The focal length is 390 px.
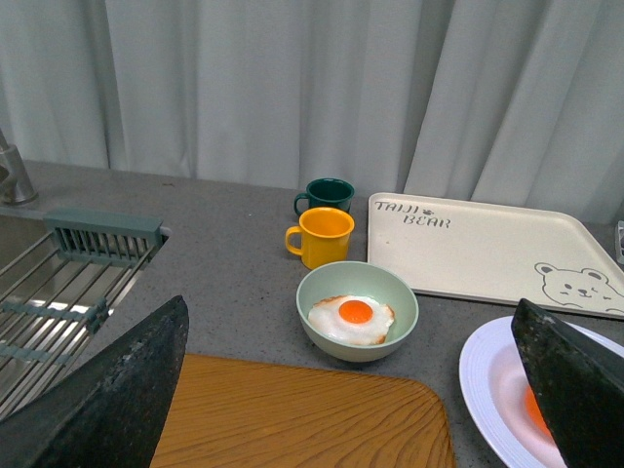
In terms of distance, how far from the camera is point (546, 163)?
0.671 m

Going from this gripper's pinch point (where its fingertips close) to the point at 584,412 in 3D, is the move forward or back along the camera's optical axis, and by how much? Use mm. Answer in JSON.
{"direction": "back", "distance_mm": 26}

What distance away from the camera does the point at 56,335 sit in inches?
19.85

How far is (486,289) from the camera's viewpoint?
53.8cm

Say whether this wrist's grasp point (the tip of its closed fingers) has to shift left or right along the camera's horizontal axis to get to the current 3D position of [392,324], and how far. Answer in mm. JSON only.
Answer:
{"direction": "right", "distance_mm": 82}

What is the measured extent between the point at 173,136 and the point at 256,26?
0.863ft

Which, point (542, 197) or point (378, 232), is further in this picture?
point (542, 197)

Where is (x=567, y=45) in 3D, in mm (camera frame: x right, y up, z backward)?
(371, 281, -557)

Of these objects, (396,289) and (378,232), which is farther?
(378,232)

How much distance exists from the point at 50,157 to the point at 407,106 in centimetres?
72.3

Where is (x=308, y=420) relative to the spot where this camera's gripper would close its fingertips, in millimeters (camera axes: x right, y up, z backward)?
(-13, -146, -249)

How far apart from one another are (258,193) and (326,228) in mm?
232

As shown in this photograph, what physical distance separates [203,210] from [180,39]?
28.8 centimetres

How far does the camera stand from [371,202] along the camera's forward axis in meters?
0.723

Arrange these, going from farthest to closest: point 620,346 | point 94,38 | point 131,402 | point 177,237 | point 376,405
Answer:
1. point 94,38
2. point 177,237
3. point 620,346
4. point 376,405
5. point 131,402

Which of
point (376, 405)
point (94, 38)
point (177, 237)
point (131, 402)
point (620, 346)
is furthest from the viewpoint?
point (94, 38)

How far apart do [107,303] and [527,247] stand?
64.4cm

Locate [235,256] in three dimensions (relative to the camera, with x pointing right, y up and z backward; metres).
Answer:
(-0.112, -0.025, -0.574)

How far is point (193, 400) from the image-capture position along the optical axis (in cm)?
36.1

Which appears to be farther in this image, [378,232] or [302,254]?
[378,232]

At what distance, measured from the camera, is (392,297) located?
46.6cm

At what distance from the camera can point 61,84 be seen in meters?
0.704

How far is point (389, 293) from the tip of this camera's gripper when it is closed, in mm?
379

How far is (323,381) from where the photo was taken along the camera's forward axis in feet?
1.269

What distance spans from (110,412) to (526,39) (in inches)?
27.86

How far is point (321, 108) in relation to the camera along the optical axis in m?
0.678

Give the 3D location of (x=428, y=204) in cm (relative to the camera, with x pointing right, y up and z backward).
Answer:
(22.0, 6.6, -73.0)
